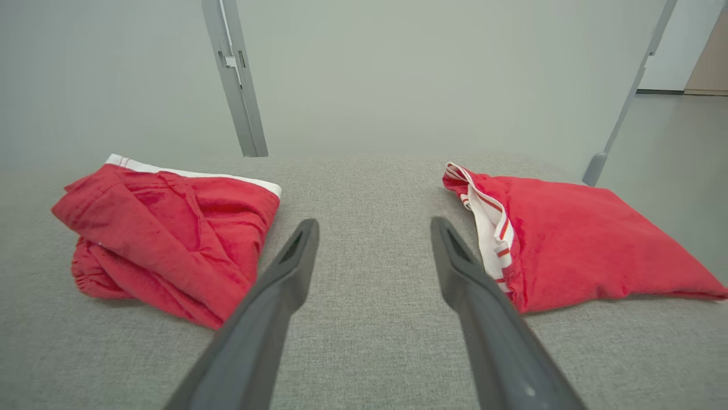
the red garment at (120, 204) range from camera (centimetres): 19.5
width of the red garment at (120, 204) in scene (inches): 5.9
